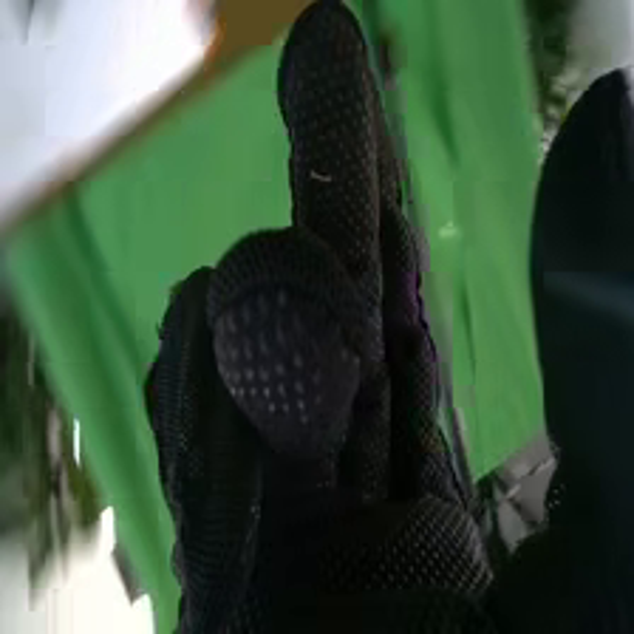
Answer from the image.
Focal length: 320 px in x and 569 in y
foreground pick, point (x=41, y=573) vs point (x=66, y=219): point (x=66, y=219)
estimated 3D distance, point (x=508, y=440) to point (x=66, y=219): 1.84 m
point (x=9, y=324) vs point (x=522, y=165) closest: point (x=522, y=165)
